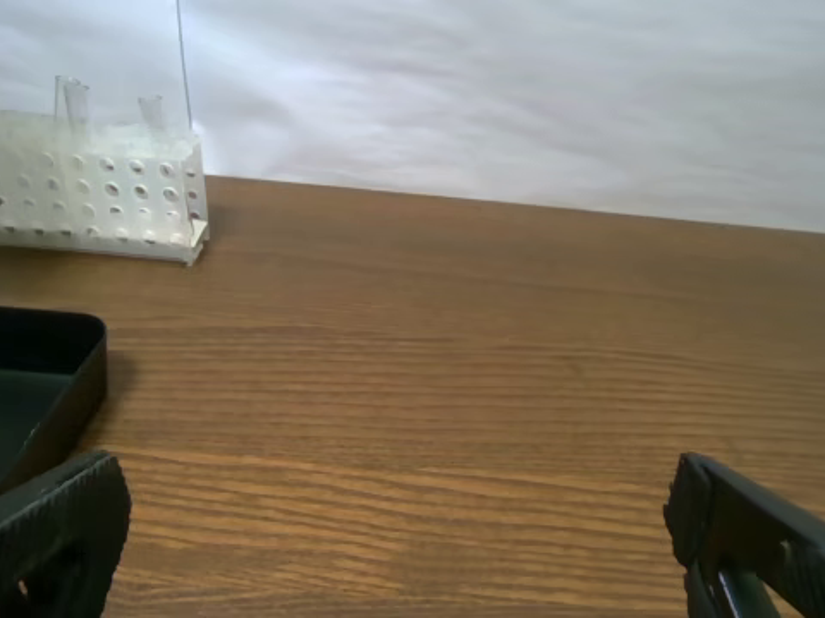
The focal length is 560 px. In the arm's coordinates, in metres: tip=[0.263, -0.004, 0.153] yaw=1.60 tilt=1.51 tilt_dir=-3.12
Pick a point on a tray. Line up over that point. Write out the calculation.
Tray: pixel (86, 368)
Spot straight below the gripper: below the picture
Gap right in the picture ~ -0.155 m
Gap up in the picture ~ 0.162 m
Picture right, in the arm's axes = (cos(yaw), sin(yaw)) = (cos(1.60), sin(1.60)) = (-0.029, 1.000)
Picture up, in the arm's axes = (-sin(yaw), cos(yaw)) = (-1.000, -0.029)
Move = gap right * picture right + gap up * picture up = -0.155 * (-0.029, 1.000) + 0.162 * (-1.000, -0.029) = (-0.158, -0.160) m
Target = tip + move = (0.263, -0.004) + (-0.158, -0.160) = (0.105, -0.164) m
Length of the move = sqrt((-0.158)**2 + (-0.160)**2) = 0.225 m
Already lined up (within 0.02 m)? 0.225 >= 0.02, so no
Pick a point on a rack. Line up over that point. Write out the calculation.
Rack: pixel (74, 205)
Spot straight below the gripper: below the picture
Gap right in the picture ~ -0.248 m
Gap up in the picture ~ 0.339 m
Picture right, in the arm's axes = (cos(yaw), sin(yaw)) = (cos(1.60), sin(1.60)) = (-0.029, 1.000)
Picture up, in the arm's axes = (-sin(yaw), cos(yaw)) = (-1.000, -0.029)
Move = gap right * picture right + gap up * picture up = -0.248 * (-0.029, 1.000) + 0.339 * (-1.000, -0.029) = (-0.332, -0.258) m
Target = tip + move = (0.263, -0.004) + (-0.332, -0.258) = (-0.069, -0.262) m
Length of the move = sqrt((-0.332)**2 + (-0.258)**2) = 0.420 m
Already lined up (within 0.02 m)? 0.420 >= 0.02, so no
